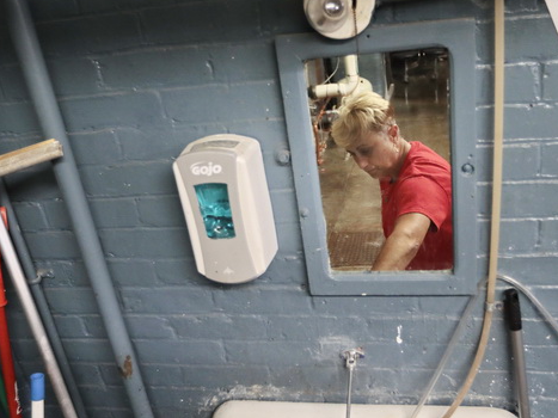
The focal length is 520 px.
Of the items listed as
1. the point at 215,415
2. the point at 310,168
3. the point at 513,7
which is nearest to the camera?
the point at 513,7

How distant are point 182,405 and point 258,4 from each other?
107cm

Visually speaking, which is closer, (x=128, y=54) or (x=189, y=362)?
(x=128, y=54)

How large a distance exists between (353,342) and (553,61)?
76 centimetres

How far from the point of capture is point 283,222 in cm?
119

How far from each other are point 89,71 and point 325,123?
541 mm

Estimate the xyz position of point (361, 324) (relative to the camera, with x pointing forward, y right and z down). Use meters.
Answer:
(1.24, 0.20, 0.28)

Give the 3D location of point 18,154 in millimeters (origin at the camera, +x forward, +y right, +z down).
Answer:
(1157, -532, -111)

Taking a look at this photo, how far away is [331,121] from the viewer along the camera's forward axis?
51.5 inches

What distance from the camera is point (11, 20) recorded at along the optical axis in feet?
3.68

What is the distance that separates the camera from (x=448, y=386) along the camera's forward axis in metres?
1.23

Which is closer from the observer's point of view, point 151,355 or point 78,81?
point 78,81

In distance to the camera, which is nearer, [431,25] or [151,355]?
[431,25]

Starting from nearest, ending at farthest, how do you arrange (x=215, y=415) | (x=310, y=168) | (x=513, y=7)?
1. (x=513, y=7)
2. (x=310, y=168)
3. (x=215, y=415)

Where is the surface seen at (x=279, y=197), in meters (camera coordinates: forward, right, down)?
(1.17, 0.00, -0.02)

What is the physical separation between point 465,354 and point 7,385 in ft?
3.84

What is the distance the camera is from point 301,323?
1281mm

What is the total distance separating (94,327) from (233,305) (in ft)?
1.33

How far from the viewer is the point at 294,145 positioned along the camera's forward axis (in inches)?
43.6

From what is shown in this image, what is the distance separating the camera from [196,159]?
1.06 metres

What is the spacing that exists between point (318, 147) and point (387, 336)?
486 mm

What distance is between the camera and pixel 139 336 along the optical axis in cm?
143

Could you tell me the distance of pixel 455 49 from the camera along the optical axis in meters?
0.95
